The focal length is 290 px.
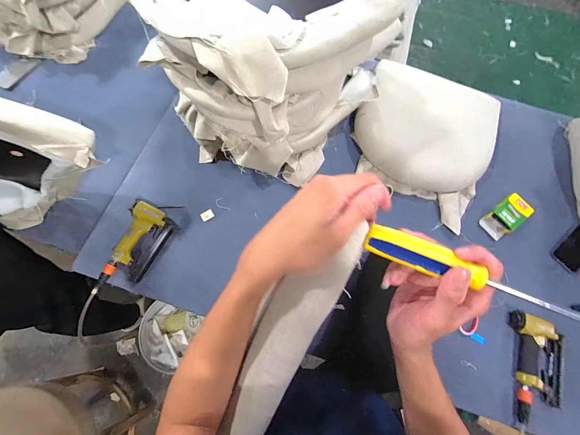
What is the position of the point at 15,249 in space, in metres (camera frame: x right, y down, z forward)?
(-0.766, 0.090, 0.797)

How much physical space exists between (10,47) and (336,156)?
1.074m

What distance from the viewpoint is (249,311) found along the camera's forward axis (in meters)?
0.288

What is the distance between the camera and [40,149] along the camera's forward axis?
0.554 m

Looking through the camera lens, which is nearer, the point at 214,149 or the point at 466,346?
the point at 466,346

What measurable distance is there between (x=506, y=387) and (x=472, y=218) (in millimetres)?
448

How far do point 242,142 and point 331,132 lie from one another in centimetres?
33.8

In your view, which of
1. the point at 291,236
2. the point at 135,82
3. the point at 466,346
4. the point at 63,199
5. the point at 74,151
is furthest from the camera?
the point at 135,82

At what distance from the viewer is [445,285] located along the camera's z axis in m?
0.260

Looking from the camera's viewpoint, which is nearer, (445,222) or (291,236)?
(291,236)

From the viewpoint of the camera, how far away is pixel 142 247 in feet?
2.583

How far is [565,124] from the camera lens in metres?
1.034

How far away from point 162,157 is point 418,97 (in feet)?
2.845

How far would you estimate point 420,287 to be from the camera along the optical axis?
318 millimetres

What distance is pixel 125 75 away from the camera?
1026 millimetres

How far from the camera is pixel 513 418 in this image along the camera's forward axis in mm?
684

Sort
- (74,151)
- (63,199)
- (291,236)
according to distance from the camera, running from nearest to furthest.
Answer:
(291,236) → (74,151) → (63,199)

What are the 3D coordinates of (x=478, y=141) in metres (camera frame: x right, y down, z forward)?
(0.597, -0.243, 0.912)

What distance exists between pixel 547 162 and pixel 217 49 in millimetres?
1095

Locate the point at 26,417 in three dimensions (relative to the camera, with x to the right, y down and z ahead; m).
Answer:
(-0.730, 0.554, 0.792)

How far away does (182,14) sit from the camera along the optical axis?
1.662 ft

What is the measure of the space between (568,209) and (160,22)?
1.214 m

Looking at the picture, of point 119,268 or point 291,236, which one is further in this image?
point 119,268
